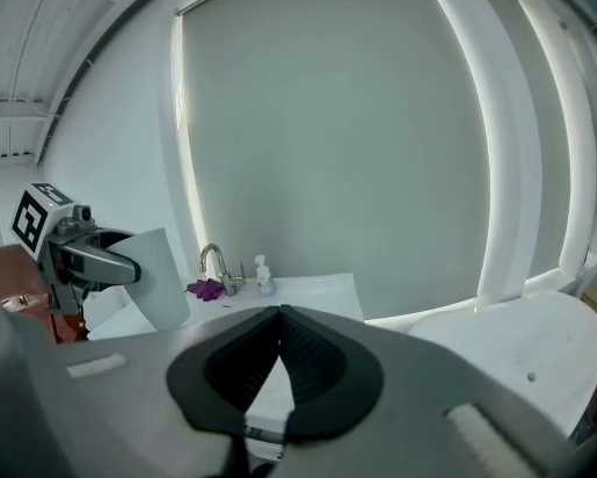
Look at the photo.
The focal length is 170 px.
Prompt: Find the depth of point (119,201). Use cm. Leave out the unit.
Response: 71.8

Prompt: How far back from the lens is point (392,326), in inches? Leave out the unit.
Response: 31.5

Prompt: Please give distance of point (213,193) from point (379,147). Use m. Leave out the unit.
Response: 0.791

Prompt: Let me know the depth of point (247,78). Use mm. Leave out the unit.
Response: 592

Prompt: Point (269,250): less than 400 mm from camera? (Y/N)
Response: N

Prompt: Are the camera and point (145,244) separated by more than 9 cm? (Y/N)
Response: Y

